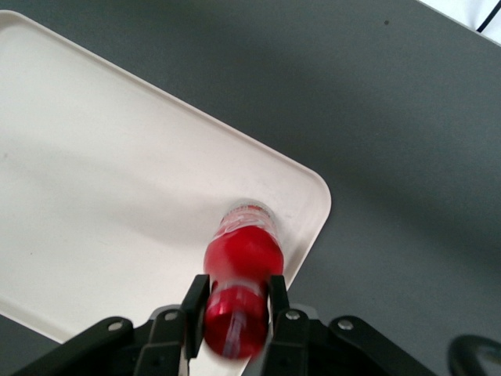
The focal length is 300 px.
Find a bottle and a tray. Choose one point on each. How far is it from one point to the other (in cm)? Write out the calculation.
Bottle: pixel (244, 254), depth ≈ 15.6 cm
Tray: pixel (120, 178), depth ≈ 29.9 cm
Gap in the image plane ≈ 13.5 cm
Depth gap = 29.9 - 15.6 = 14.3 cm
Distance = √(gap in the image plane² + depth gap²) = √(13.5² + 14.3²) = 19.7 cm
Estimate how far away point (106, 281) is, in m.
0.303
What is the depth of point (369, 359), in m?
0.085
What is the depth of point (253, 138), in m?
0.301
